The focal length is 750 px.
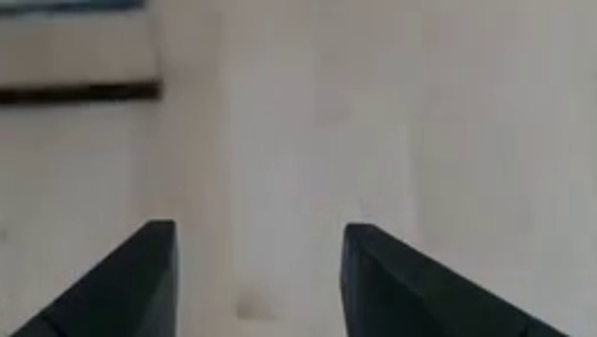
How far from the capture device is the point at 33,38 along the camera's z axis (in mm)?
367

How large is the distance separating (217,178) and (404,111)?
0.10 m

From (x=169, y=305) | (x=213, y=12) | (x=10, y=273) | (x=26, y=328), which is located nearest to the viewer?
(x=26, y=328)

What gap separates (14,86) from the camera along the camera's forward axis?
36.3 cm

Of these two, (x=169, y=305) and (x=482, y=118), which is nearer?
(x=169, y=305)

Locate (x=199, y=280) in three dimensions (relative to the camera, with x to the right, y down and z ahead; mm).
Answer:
(-50, 55, 369)

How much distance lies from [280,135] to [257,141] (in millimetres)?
12

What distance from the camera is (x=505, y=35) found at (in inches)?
15.94

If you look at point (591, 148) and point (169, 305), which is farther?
point (591, 148)

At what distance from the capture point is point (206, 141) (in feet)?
1.23

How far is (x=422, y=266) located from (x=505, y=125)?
1.058ft

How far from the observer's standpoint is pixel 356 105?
38.9 centimetres

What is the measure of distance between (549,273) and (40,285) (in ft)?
0.83

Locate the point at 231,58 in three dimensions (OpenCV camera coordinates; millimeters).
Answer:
(-35, -56, 381)

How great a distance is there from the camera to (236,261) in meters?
0.37

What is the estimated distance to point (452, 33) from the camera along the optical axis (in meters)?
0.40

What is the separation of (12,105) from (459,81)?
22.9 cm

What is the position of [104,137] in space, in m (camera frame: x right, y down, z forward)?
(-0.098, -0.016, 0.368)

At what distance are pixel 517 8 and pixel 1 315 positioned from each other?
0.31 metres

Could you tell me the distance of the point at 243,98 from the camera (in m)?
0.38

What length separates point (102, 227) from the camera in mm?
364

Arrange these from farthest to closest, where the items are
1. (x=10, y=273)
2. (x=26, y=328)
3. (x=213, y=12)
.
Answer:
(x=213, y=12) > (x=10, y=273) > (x=26, y=328)
